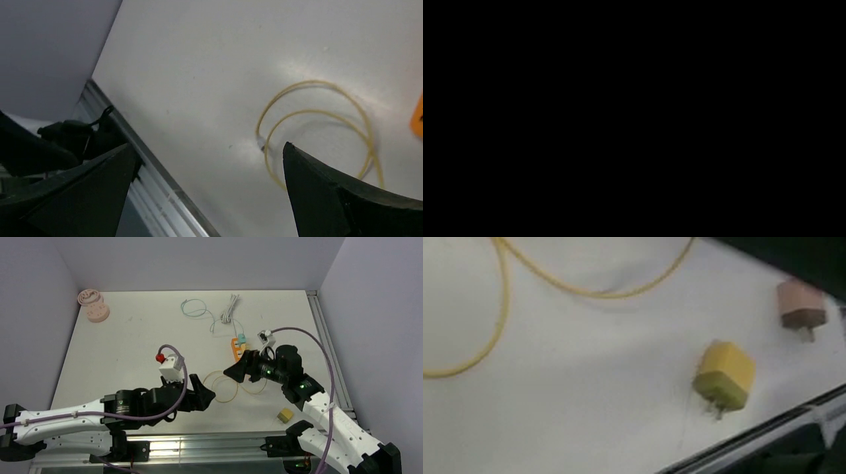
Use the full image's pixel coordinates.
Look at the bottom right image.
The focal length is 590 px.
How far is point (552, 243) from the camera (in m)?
0.42
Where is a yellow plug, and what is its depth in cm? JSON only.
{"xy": [725, 374], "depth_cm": 47.9}
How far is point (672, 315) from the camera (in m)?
0.49
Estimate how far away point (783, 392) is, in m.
0.57
